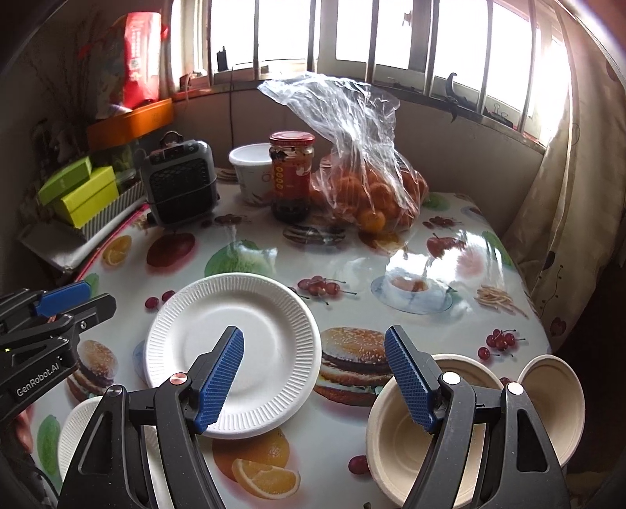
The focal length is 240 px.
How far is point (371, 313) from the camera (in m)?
0.258
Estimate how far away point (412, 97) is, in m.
0.411
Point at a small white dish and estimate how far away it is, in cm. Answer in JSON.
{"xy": [277, 375], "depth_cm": 20.2}
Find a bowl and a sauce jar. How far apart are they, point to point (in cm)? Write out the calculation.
Bowl: pixel (396, 444), depth ≈ 15.4 cm
Sauce jar: pixel (292, 147), depth ≈ 29.4 cm
Difference in the image plane ≈ 32.4 cm
Depth difference = 29.4 − 15.4 = 14.0 cm
Total distance = √(difference in the image plane² + depth difference²) = √(32.4² + 14.0²) = 35.3 cm
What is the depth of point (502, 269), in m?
0.304
